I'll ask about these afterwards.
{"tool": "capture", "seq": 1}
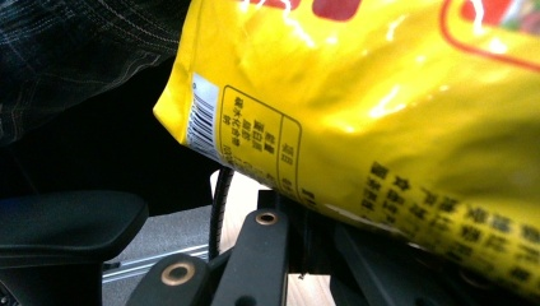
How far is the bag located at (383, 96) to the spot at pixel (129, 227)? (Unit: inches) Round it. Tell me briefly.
Around 11 in.
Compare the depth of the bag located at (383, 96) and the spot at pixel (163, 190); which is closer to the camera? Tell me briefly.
The bag located at (383, 96).
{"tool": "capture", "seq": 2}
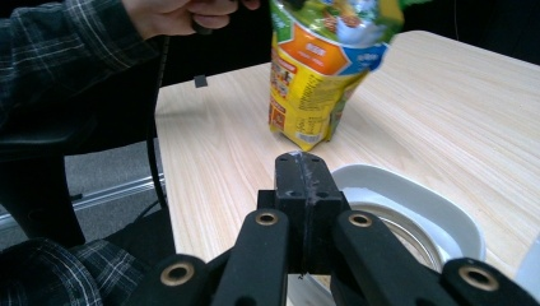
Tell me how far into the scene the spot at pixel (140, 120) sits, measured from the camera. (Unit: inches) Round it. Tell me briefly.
Maybe 45 in.
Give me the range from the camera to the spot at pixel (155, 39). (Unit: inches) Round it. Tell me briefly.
13 in from the camera.
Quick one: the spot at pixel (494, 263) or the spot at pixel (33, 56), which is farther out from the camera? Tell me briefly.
The spot at pixel (33, 56) is the farther one.
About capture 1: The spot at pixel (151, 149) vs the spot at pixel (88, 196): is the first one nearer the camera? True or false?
false
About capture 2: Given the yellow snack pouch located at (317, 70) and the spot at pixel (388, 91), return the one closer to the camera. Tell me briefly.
Pretty sure it's the yellow snack pouch located at (317, 70).
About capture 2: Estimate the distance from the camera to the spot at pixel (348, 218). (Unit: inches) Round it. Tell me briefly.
Looks like 3 in.
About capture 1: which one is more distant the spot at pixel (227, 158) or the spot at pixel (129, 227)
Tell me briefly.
The spot at pixel (129, 227) is the more distant one.
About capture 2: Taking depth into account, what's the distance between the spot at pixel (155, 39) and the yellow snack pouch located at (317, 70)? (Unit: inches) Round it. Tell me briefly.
Estimated: 8 in.
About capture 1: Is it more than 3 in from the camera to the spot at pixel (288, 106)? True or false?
false
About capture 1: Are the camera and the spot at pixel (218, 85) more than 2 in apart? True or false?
true
